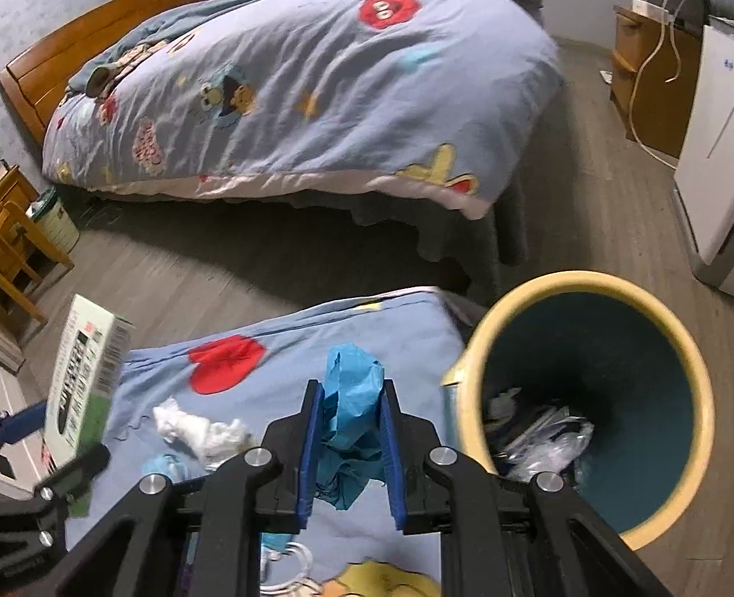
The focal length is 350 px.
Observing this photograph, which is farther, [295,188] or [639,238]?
[639,238]

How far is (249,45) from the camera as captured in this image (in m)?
0.42

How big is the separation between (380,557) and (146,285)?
90.9 cm

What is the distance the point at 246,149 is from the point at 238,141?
1.04 inches

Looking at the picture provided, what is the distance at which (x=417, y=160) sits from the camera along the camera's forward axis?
301mm

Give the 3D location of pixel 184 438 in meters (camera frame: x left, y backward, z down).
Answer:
(0.170, -0.270, 0.130)

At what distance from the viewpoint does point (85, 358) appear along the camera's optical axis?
0.14m

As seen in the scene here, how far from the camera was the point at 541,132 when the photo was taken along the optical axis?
0.95 m

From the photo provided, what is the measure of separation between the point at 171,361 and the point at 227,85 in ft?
1.49

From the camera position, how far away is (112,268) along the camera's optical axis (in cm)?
92.2

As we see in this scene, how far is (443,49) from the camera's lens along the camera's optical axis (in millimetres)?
265

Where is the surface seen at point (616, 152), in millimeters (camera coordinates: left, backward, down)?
(-832, -846, -488)

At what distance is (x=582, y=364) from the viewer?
36.0 cm

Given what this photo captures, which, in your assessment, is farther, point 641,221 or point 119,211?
point 119,211

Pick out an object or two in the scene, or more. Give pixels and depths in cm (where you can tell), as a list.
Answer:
- yellow-rimmed trash bin [691,369]
- crumpled blue wrapper [349,403]: 11.0 cm
- wooden cabinet [646,88]
- blue mask [166,467]: 25.0 cm

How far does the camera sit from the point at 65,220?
3.485ft

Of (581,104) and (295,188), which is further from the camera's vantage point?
(581,104)

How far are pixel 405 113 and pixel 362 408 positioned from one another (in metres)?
0.29
